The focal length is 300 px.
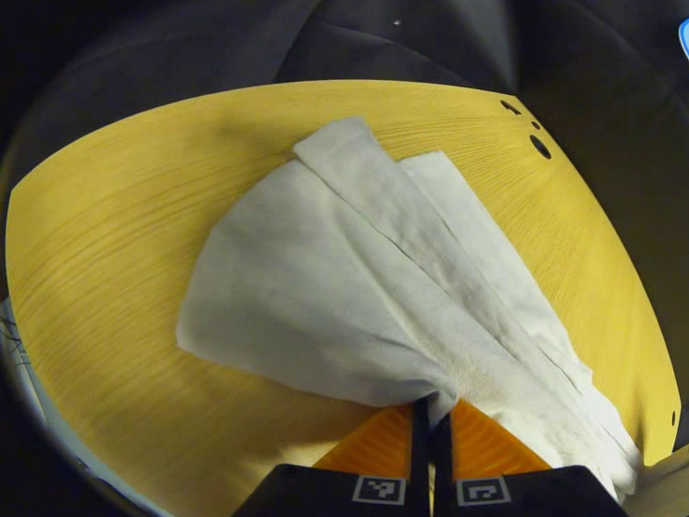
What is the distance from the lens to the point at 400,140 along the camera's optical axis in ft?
0.707

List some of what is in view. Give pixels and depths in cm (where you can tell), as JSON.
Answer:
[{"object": "desk", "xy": [109, 235]}, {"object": "trousers", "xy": [360, 282], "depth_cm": 14.3}]

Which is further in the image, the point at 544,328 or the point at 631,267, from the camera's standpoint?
the point at 631,267

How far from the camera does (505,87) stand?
44.8 centimetres

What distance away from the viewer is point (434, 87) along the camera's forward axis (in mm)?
290

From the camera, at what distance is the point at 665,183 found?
265 millimetres

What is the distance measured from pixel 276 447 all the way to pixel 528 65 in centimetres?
69.5

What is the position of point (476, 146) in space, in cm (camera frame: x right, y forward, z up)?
(13.0, 26.9, 13.7)

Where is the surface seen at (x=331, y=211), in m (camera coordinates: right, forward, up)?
(-0.008, 0.157, 0.028)

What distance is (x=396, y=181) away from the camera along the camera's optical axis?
0.177 metres

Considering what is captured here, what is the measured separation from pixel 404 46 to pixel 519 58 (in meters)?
0.229

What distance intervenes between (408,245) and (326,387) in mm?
97

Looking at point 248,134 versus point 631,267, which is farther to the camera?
point 631,267

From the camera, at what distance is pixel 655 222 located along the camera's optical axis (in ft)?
1.032

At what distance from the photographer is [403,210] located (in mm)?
171

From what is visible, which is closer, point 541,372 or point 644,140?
point 541,372

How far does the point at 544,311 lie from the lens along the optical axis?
0.196m
